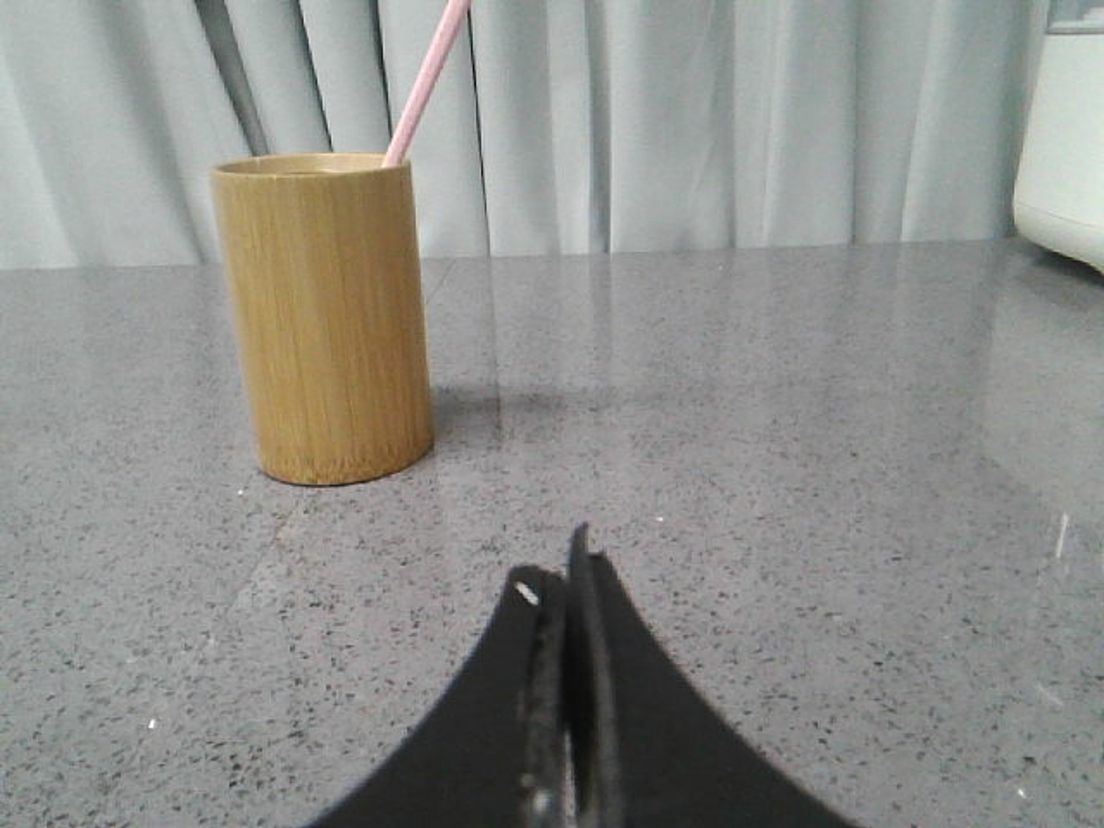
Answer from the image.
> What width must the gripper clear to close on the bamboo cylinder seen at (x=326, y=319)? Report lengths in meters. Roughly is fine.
Best guess: 0.08 m.
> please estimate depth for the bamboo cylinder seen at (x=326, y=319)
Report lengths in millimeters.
Looks like 340 mm.
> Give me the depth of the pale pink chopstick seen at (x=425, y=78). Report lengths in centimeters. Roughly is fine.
That's 34 cm.
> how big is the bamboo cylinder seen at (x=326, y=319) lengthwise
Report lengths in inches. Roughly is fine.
6 in.
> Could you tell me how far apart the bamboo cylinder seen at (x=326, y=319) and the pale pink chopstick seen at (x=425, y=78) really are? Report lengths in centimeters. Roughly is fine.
They're about 10 cm apart.
